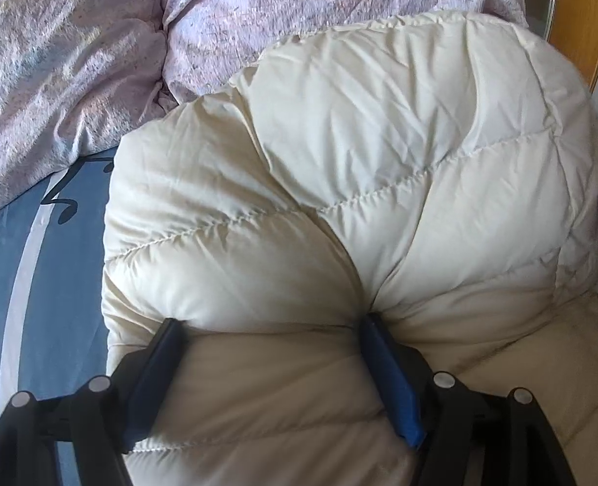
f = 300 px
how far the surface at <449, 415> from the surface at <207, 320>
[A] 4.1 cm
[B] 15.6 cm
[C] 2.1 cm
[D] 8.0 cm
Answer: [D] 8.0 cm
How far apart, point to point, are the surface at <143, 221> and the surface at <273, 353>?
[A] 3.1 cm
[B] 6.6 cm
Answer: [B] 6.6 cm
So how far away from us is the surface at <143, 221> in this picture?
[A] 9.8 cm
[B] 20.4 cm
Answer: [A] 9.8 cm
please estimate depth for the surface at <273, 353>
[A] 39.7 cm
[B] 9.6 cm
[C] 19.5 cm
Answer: [B] 9.6 cm
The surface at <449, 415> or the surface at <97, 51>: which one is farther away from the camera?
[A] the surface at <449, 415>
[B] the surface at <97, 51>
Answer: [B] the surface at <97, 51>
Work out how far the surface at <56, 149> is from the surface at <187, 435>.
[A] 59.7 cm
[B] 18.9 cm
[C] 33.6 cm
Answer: [C] 33.6 cm
